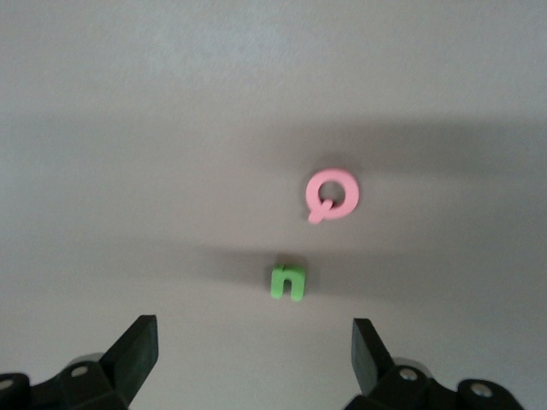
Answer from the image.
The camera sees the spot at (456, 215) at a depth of 8 inches.
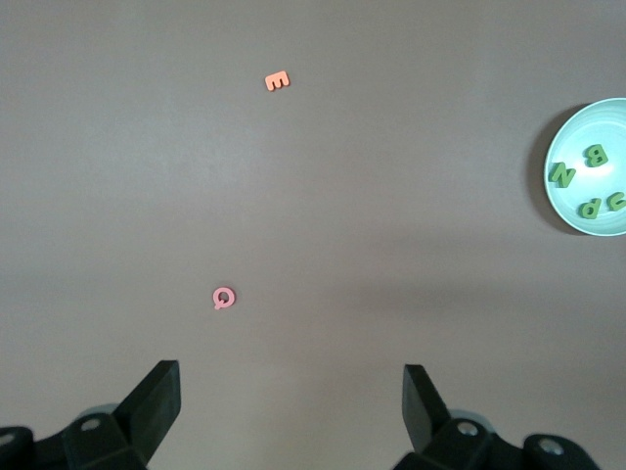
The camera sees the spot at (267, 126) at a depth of 22 inches.
